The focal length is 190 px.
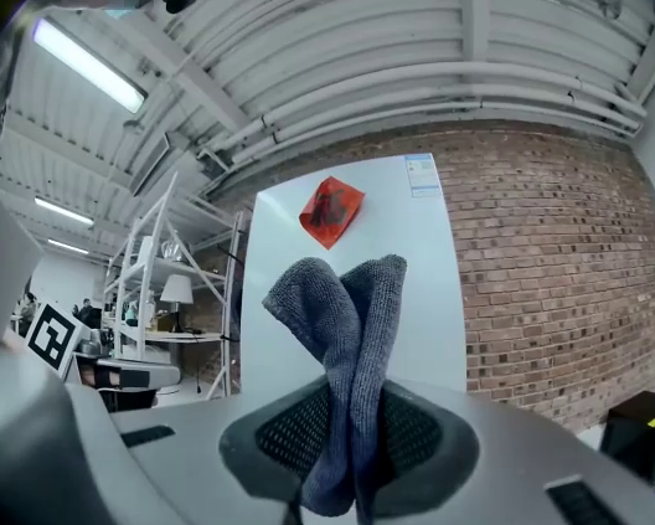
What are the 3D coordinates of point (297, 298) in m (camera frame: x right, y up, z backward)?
(-0.016, -0.018, -0.095)

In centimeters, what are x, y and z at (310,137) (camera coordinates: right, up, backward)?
(-14.8, 96.3, -134.1)

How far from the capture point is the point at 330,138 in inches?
57.35

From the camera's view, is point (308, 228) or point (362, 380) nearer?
point (362, 380)

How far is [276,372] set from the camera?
1.271ft

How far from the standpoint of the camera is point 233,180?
192.2cm

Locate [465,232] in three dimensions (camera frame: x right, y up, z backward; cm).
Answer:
(72.0, 17.5, -83.6)

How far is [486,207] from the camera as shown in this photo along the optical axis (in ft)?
2.68

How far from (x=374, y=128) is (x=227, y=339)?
1.92 metres

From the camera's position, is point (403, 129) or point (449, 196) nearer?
point (449, 196)

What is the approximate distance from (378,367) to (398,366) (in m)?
0.28

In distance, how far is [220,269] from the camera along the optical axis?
5.189ft

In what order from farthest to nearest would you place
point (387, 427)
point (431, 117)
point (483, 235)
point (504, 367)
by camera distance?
point (431, 117) > point (483, 235) > point (504, 367) > point (387, 427)

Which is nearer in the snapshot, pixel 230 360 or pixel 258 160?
pixel 230 360

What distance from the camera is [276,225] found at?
510mm

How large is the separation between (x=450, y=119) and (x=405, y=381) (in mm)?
1720

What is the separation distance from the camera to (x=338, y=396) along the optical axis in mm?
76

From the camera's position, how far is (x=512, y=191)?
766 millimetres

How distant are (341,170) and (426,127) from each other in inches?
48.29

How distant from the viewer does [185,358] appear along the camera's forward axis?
1552 millimetres

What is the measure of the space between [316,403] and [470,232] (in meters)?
1.09

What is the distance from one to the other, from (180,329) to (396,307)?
1429mm

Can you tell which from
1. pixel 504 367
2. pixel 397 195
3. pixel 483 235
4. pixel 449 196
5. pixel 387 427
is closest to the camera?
pixel 387 427
